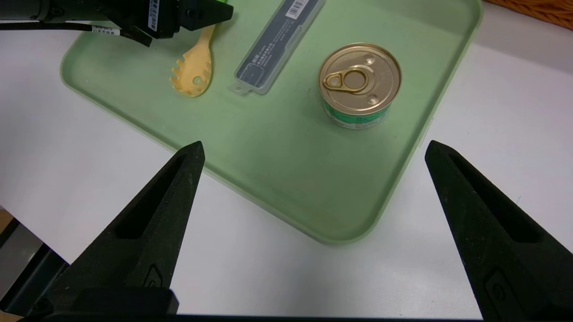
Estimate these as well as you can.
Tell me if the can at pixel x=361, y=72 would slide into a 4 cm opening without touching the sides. no
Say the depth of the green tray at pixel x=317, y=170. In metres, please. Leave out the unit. 0.257
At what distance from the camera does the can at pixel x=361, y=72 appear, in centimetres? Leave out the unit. 23.7
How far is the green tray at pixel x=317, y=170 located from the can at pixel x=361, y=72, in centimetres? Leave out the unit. 9.0
